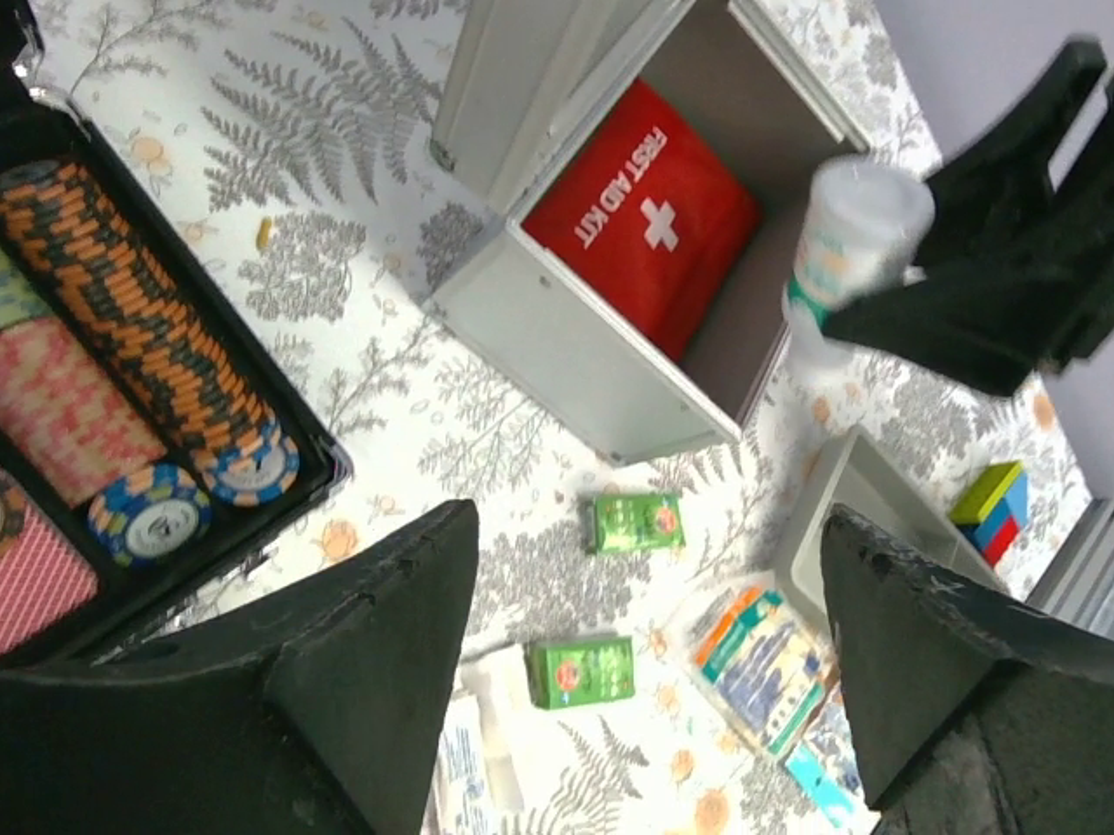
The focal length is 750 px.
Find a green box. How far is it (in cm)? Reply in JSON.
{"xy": [582, 670], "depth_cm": 42.1}
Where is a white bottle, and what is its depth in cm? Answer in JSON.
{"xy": [869, 218], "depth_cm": 26.9}
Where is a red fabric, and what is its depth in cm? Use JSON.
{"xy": [643, 218], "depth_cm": 48.0}
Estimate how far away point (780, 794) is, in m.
0.51
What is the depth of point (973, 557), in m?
0.62
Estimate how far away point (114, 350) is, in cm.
30.7
